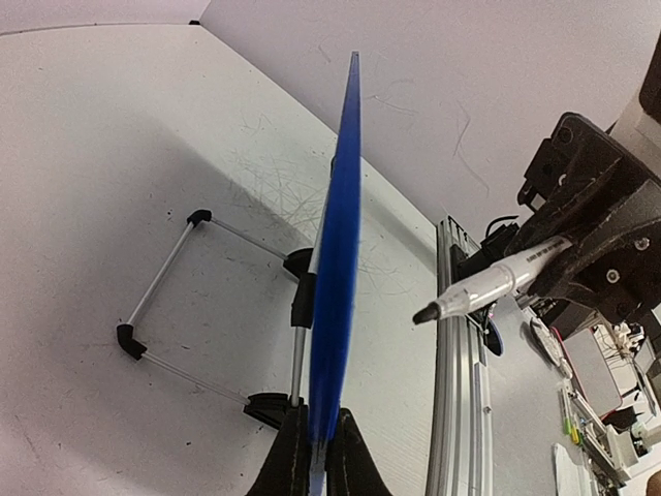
hmm, the marker at (514, 271)... left of my hand or right?

right

how far is the marker at (514, 271) in front of gripper along the direction its pointing
Report lengths in cm. Number only.

1.4

In the wrist camera's image, what's the vertical gap between the marker at (514, 271) and the gripper's pointing direction, in cm? Number only. Count up as positive.

4.2

